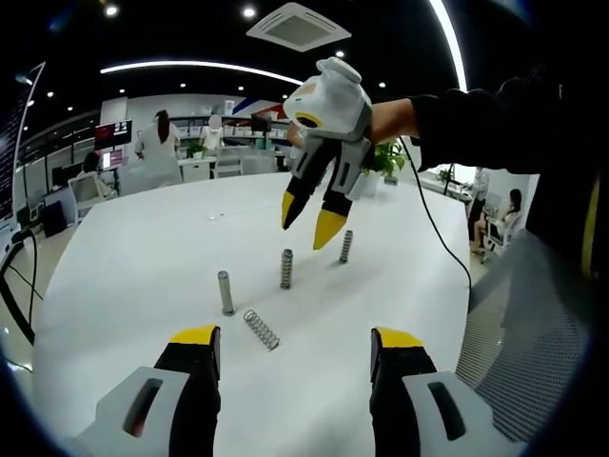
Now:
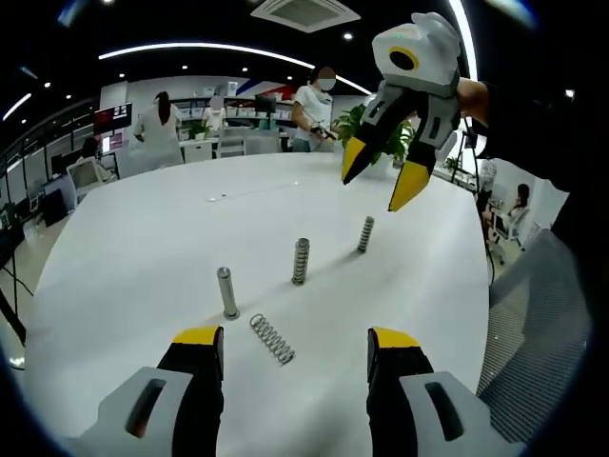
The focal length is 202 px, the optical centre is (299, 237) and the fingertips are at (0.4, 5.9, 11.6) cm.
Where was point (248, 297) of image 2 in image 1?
[243, 299]
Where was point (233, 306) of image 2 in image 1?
[230, 304]
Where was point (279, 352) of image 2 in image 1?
[267, 341]
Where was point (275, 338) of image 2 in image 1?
[265, 330]
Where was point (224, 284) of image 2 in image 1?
[223, 284]
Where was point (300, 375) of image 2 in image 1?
[293, 369]
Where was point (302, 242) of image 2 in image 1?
[286, 252]
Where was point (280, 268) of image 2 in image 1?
[269, 275]
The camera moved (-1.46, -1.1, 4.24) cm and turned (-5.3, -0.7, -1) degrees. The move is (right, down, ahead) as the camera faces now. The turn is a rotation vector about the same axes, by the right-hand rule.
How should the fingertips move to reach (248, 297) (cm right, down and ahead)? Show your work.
Same point in image 1: (243, 299)
Lens distortion: small
Without the rotation = (243, 299) rotated by (5.3, 0.7, 1) degrees = (246, 278)
Shift in y = 278 - 297 = -19 px
Pixels from centre = 278 - 237 = 41 px
Depth = (focal length * move down - pixels from centre * move ahead) / shift = (202 * (-1.1) - 41 * 4.24) / (-19) = (-222.2 - 173.84) / (-19) = -396.04 / (-19) = 20.8 cm
Right of the camera: about -5.5 cm
Down from the camera: about 6.6 cm
Offset = (right, down, depth) - fingertips = (-5.5, 6.6, 20.8) - (0.4, 5.9, 11.6) = (-5.9, 0.7, 9.2) cm
Is that point where the fingertips would close? no
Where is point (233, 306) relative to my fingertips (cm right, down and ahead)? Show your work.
Same point in image 1: (230, 304)
Lens distortion: small
Without the rotation = (230, 304) rotated by (5.3, 0.7, 1) degrees = (233, 282)
Shift in y = 282 - 306 = -24 px
Pixels from centre = 282 - 237 = 45 px
Depth = (focal length * move down - pixels from centre * move ahead) / shift = (202 * (-1.1) - 45 * 4.24) / (-24) = (-222.2 - 190.8) / (-24) = -413 / (-24) = 17.2 cm
Right of the camera: about -6.1 cm
Down from the camera: about 6.4 cm
Offset = (right, down, depth) - fingertips = (-6.1, 6.4, 17.2) - (0.4, 5.9, 11.6) = (-6.5, 0.5, 5.6) cm
Is that point where the fingertips would close? no
